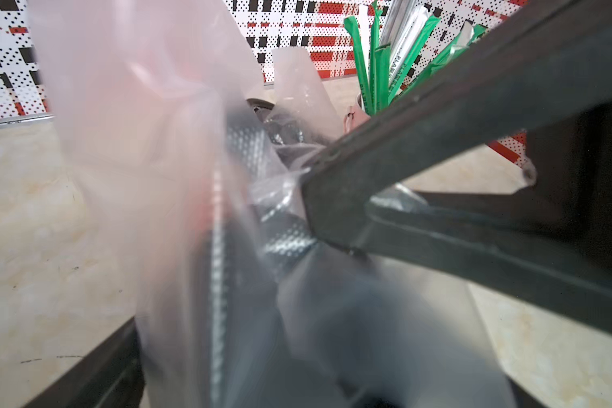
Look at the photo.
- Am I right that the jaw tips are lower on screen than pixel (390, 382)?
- No
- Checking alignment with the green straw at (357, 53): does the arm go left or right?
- Right
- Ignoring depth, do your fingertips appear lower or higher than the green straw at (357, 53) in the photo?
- Lower
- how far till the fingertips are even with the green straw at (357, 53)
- 25.0 centimeters
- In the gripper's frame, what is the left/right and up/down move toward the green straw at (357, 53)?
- Right by 8.0 centimeters, up by 6.4 centimeters
